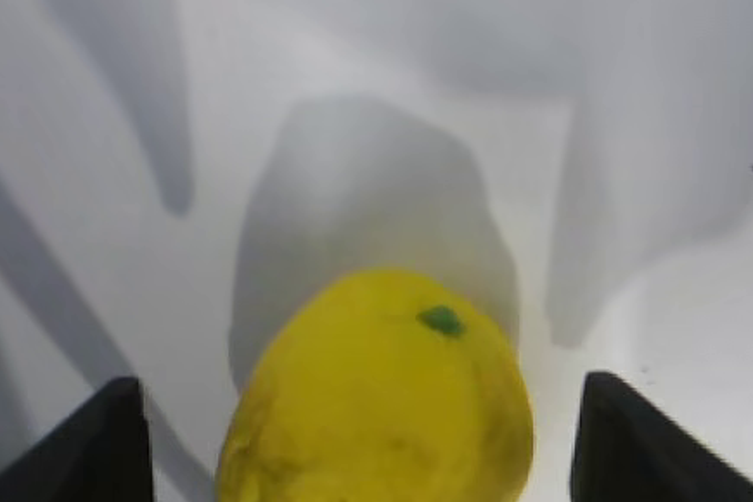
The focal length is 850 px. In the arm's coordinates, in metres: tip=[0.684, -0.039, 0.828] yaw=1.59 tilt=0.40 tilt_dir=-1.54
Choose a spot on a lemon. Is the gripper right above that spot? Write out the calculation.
Lemon: pixel (371, 480)
Going straight down, the gripper lands at: (355, 433)
Gap right in the picture ≈ 0.004 m
Gap up in the picture ≈ -0.003 m
Picture right, in the arm's axes = (cos(yaw), sin(yaw)) = (cos(1.59), sin(1.59)) = (-0.019, 1.000)
Picture up, in the arm's axes = (-sin(yaw), cos(yaw)) = (-1.000, -0.019)
Move = gap right × picture right + gap up × picture up = 0.004 × (-0.019, 1.000) + (-0.003) × (-1.000, -0.019) = (0.003, 0.004) m
New position = tip + move = (0.684, -0.039) + (0.003, 0.004) = (0.687, -0.035) m
Length of the move = √(0.003² + 0.004²) = 0.005 m
Lined up (within 0.02 m)? 0.005 < 0.02, so yes
